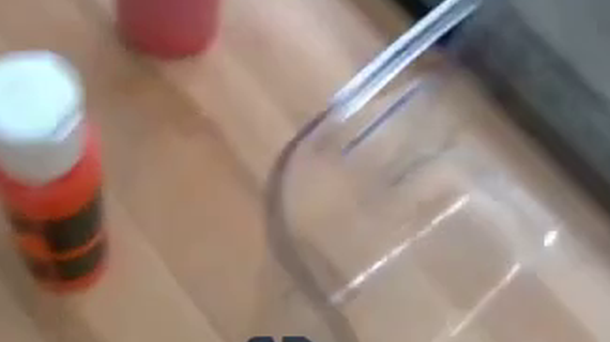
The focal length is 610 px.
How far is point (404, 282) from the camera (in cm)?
25.8
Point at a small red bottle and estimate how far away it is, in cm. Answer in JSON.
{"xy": [42, 164], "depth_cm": 16.0}
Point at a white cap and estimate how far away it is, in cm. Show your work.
Location: (25, 98)
Edges: (26, 51), (26, 181)
Size in pixels = 181 - 51 = 130 px
Actual size: about 3.3 cm
Depth = focal length * actual size / size in pixels = 610 * 3.3 / 130 = 15.5 cm
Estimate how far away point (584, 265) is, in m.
0.272
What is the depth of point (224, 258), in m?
0.252
